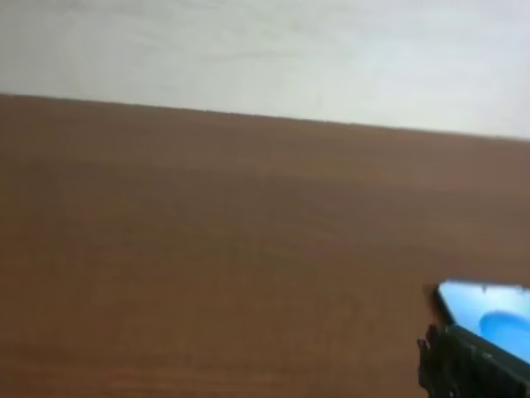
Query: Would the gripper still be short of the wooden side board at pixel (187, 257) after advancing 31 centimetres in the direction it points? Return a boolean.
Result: False
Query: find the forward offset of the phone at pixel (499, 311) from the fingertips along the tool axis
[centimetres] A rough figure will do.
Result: 19 centimetres
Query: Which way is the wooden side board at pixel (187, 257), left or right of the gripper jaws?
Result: Left
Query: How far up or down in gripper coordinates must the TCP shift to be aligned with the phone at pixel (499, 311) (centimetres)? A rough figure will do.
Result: Down 17 centimetres
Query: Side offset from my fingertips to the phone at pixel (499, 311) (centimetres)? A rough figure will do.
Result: Right 21 centimetres
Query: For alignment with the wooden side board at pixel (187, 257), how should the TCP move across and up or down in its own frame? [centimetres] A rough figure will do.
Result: Left 2 centimetres / down 15 centimetres
